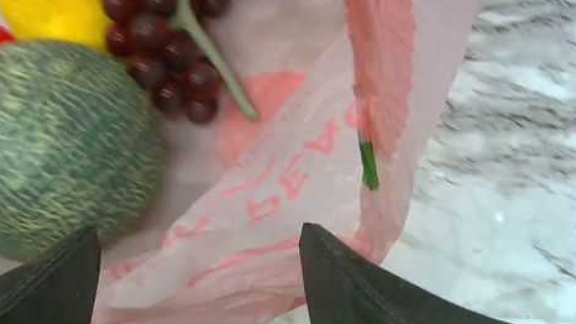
Which direction, left or right, do you sweep the green melon to get it farther from the gripper, as the camera sees it? Format: JSON
Answer:
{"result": "left"}
Nudging the green melon sideways with fingers on its left side in the camera's view: toward the gripper or away from the gripper? Format: JSON
Answer:
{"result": "toward the gripper"}
